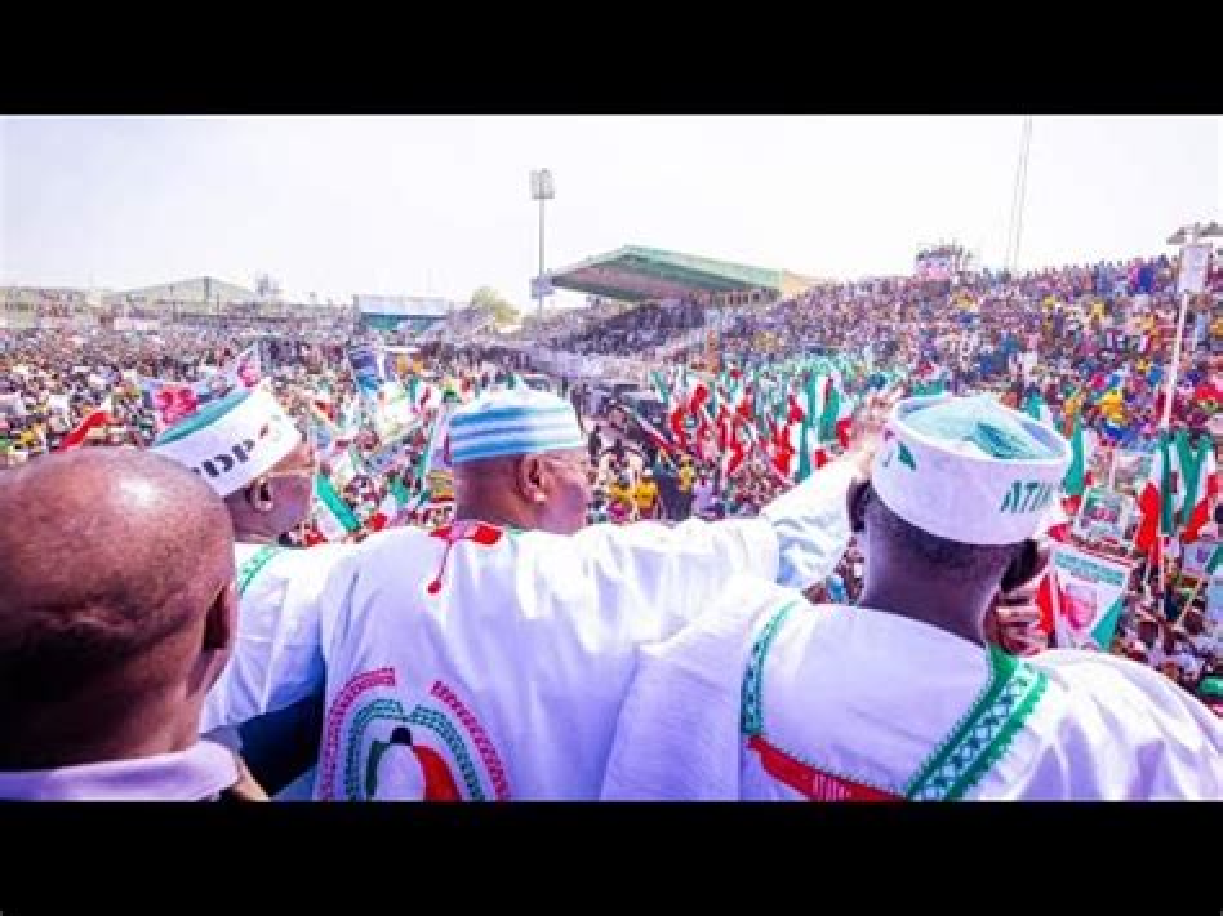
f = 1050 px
Prompt: Straight-line distance, the embroidered cap located at 971,470 to the pdp logo on robe located at 406,746? Round it.
Response: About 0.8 m

Prompt: What's the minimum gripper opening that fits around the embroidered cap located at 971,470? Round it.
Response: About 0.2 m

Prompt: which one is more distant the man wearing sunglasses located at 267,579 or the embroidered cap located at 971,470
Response: The man wearing sunglasses

Prompt: Find the depth of the pdp logo on robe. Round it.
Response: About 1.4 m

